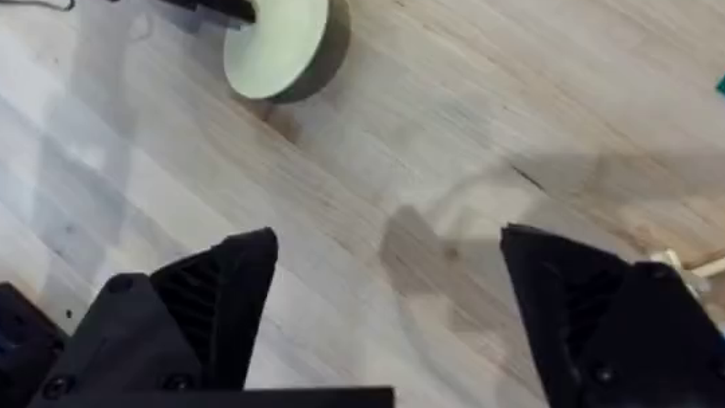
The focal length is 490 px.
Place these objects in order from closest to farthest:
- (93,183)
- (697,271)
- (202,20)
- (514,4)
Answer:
(697,271), (514,4), (202,20), (93,183)

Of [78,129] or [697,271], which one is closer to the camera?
[697,271]

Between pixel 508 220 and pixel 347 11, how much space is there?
0.217 metres

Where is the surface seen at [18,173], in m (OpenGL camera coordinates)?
(-0.344, 0.030, -0.508)

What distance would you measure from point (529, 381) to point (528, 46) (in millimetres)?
261

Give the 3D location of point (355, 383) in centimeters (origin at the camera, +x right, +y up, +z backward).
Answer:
(-0.6, -15.3, -41.9)

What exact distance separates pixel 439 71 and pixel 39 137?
1.301 ft

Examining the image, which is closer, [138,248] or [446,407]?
[446,407]

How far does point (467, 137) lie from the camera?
1.267 ft

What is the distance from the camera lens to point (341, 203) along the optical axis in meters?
0.416

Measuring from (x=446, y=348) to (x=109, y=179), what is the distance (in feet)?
1.144

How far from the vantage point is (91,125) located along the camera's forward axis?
0.482 meters

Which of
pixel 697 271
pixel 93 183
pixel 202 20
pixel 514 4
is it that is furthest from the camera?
pixel 93 183

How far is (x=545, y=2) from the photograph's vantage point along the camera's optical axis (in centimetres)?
36.8

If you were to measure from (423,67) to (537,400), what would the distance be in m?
0.278

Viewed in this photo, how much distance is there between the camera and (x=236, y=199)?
44.3cm

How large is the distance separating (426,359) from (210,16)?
1.154 feet

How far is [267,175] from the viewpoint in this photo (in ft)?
1.423

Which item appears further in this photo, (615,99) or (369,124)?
(369,124)

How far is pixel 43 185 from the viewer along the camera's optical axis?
1.641 feet

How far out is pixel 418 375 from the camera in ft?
1.322

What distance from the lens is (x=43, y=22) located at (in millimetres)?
492

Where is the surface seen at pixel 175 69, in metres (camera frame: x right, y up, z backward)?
(-0.170, 0.123, -0.455)
